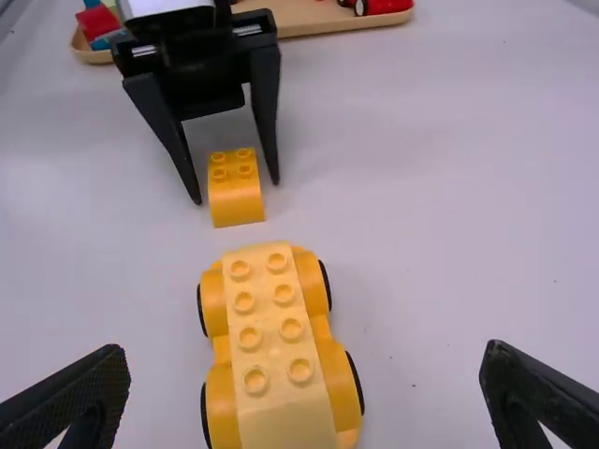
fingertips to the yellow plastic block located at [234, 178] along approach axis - 14.4 cm.
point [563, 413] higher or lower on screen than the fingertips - Lower.
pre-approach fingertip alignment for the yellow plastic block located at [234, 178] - 4.2 cm left / 0.3 cm up.
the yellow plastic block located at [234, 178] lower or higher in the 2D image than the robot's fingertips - Higher.
